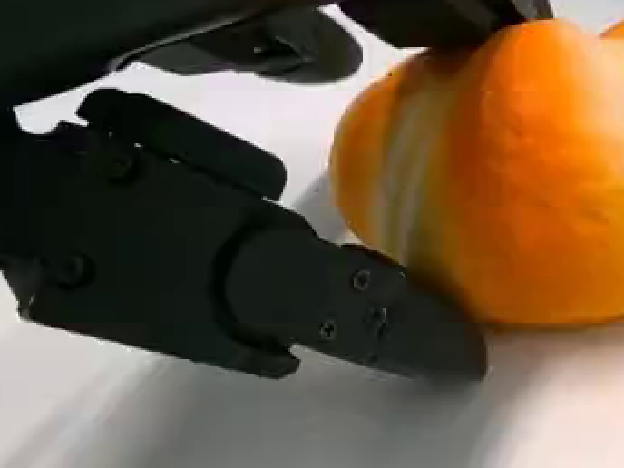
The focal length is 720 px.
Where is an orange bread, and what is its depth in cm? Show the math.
Position in the image: (561, 171)
Edge pixels: (570, 24), (589, 321)
Size in pixels = √((589 - 570)² + (321 - 24)²) = 298 px
Real size ≈ 5.0 cm
Distance from the camera = focal length · real size / size in pixels = 720 · 5.0 / 298 = 12.1 cm
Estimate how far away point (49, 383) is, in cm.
16.3
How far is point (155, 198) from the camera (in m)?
0.084
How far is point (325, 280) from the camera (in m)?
0.097
